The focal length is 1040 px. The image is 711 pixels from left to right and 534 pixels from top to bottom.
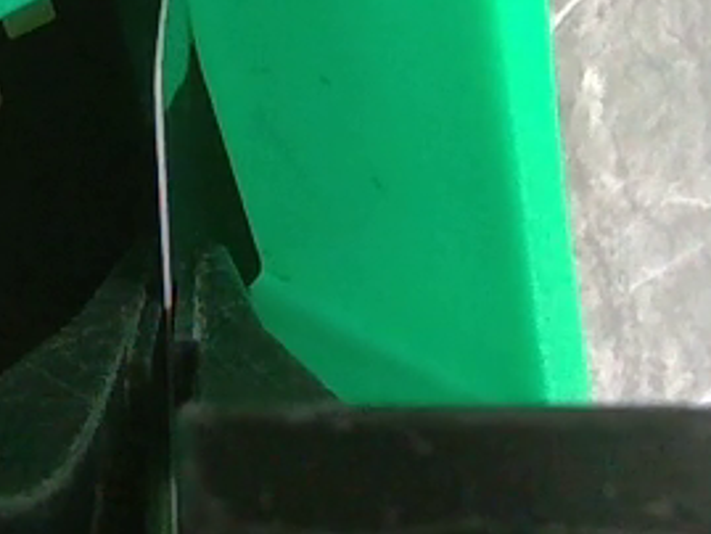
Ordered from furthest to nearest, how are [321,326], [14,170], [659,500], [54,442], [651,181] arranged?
[651,181] > [321,326] > [14,170] > [54,442] > [659,500]

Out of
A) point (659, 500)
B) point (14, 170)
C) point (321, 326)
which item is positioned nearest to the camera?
point (659, 500)

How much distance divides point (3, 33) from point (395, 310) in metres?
0.076

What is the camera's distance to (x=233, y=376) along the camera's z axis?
93 millimetres

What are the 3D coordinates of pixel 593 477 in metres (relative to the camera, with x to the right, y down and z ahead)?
(0.007, 0.006, 0.035)

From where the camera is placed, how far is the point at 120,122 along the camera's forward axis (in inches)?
6.03

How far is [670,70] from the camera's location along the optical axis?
319 millimetres

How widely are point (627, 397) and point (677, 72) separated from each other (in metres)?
0.120

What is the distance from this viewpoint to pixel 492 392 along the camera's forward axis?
0.550 feet

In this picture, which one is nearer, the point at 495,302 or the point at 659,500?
the point at 659,500

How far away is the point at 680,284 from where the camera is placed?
0.370m

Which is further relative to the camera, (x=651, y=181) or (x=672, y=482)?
(x=651, y=181)

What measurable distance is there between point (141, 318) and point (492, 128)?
0.169ft

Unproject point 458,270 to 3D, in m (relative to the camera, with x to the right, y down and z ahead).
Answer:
(0.015, 0.000, 0.156)

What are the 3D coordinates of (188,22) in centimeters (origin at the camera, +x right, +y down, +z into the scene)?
(-2.7, -3.9, 16.3)

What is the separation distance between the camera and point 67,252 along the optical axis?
0.160m

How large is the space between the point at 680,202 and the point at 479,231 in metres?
0.222

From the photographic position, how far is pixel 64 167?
0.499 feet

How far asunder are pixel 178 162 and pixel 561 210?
0.064 m

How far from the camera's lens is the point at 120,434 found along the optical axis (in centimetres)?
7.9

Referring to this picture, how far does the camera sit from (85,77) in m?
0.146

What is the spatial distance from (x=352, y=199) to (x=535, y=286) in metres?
0.032

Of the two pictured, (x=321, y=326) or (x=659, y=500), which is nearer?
(x=659, y=500)
